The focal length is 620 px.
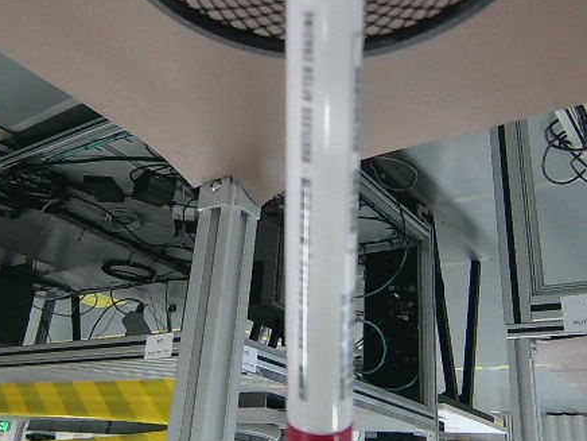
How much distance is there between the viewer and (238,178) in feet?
1.537

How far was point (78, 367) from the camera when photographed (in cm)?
138.1

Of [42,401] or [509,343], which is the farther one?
[42,401]

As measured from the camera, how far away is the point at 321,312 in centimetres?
12.5

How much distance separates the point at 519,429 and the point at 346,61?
875 millimetres

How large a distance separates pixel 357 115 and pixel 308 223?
0.022 metres

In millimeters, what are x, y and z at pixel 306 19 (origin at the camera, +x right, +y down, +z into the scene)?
(2, -36, 111)

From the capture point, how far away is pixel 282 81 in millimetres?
355

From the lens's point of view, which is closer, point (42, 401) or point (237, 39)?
point (237, 39)

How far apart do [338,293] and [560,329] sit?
32.37 inches

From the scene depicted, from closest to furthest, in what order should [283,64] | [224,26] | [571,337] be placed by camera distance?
[224,26] → [283,64] → [571,337]

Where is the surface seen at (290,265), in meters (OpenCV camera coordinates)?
(-0.001, 0.009, 0.125)

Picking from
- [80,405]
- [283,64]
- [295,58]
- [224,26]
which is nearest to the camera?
[295,58]

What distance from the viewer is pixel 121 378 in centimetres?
137.9

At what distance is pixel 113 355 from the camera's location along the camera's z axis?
1.336 meters

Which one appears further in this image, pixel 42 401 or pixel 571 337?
pixel 42 401

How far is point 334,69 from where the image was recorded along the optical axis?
11.3 cm

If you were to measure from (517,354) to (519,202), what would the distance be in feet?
0.718

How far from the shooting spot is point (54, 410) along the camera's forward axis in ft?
4.772

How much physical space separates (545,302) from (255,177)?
1.886 ft

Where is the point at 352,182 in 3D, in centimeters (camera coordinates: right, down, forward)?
(1.1, -0.7, 12.0)

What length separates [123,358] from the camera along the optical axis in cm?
131.6

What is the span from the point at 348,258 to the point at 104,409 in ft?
4.509
